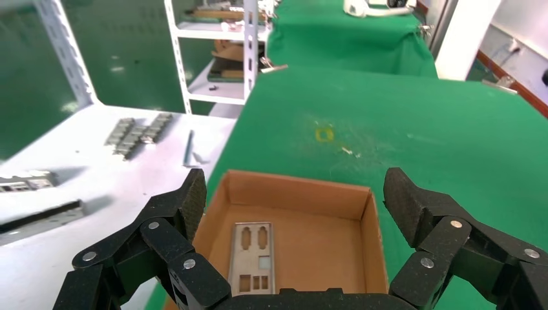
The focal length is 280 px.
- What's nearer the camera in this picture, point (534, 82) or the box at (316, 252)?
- The box at (316, 252).
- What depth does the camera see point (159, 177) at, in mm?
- Depth: 565mm.
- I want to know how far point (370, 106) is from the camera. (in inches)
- Depth: 22.6in.
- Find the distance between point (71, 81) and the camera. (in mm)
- The depth is 744mm.
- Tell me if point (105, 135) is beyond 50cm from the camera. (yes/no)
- Yes.
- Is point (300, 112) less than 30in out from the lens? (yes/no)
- Yes.
